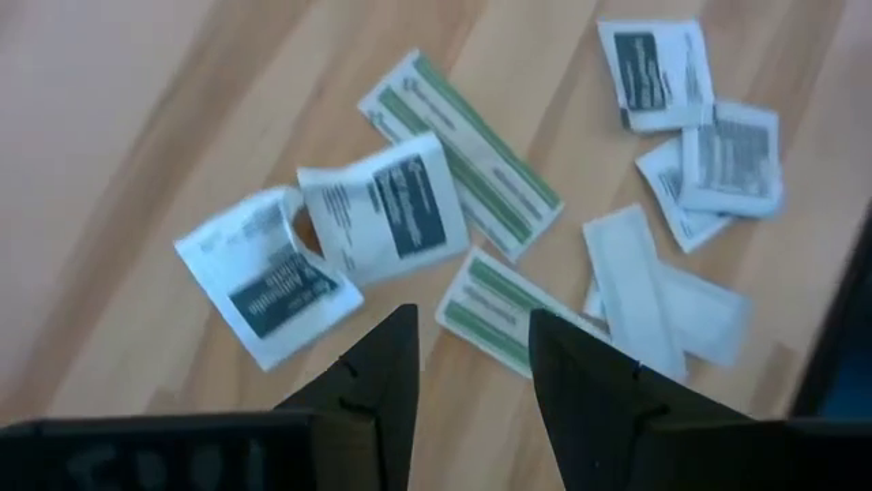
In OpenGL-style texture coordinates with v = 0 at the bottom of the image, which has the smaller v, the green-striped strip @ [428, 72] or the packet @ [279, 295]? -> the packet
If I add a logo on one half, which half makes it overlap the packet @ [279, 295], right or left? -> left
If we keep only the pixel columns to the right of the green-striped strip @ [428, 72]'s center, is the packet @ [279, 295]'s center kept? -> no
